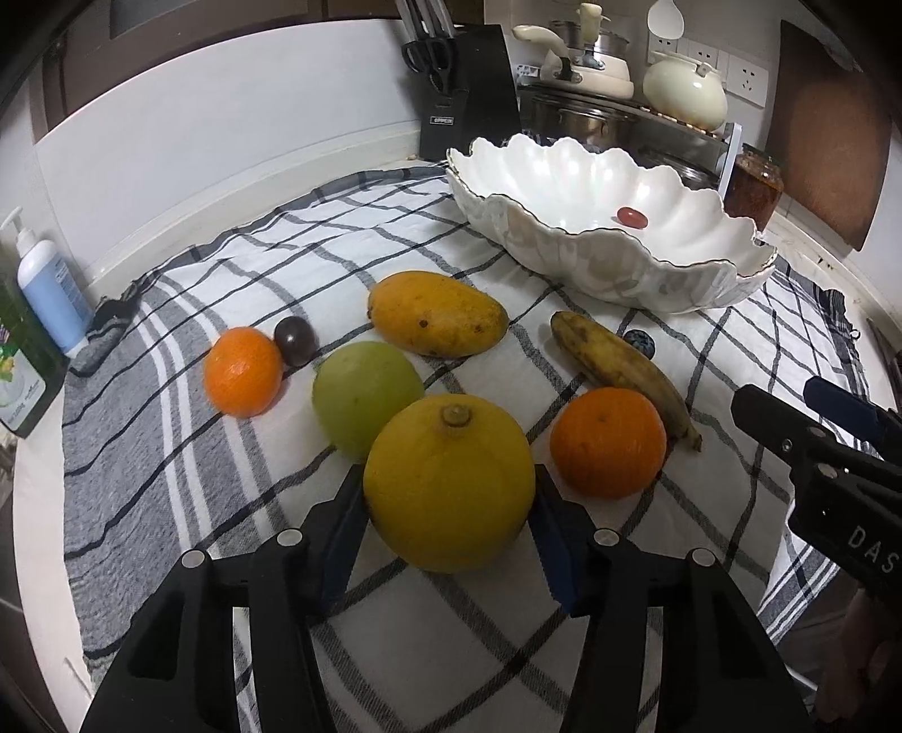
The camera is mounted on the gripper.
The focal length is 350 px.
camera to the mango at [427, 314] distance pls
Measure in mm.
167mm.
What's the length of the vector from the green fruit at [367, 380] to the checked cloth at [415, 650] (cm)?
10.5cm.
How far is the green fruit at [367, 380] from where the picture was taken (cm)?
12.9cm.
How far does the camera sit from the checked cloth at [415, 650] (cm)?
9.9cm.
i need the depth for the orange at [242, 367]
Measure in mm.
146mm.
